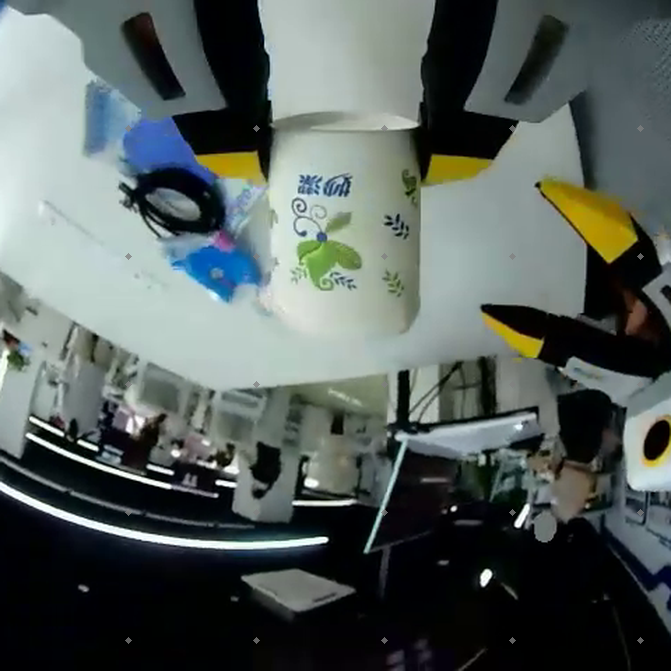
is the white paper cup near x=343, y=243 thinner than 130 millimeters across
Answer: Yes
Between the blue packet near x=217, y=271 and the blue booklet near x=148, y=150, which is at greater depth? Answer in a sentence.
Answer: The blue packet is farther.
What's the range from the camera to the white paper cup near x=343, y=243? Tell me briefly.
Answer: 90 millimeters, roughly.
